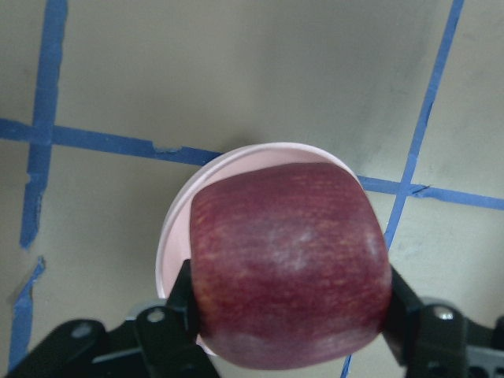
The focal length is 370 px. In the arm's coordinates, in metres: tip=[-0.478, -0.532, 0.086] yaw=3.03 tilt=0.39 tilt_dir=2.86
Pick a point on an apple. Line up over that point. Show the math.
Apple: pixel (291, 264)
Spot straight below the gripper: (284, 276)
Offset right in the picture ≈ -0.012 m
Offset up in the picture ≈ 0.024 m
Picture right, in the arm's axes = (cos(yaw), sin(yaw)) = (cos(3.03), sin(3.03)) = (-0.994, 0.111)
Picture up, in the arm's axes = (-sin(yaw), cos(yaw)) = (-0.111, -0.994)
Move = offset right × picture right + offset up × picture up = -0.012 × (-0.994, 0.111) + 0.024 × (-0.111, -0.994) = (0.009, -0.025) m
New position = tip + move = (-0.478, -0.532) + (0.009, -0.025) = (-0.469, -0.557) m
Distance to move = √(0.009² + (-0.025)²) = 0.027 m
Lined up already (within 0.02 m)? 0.027 ≥ 0.02, so no
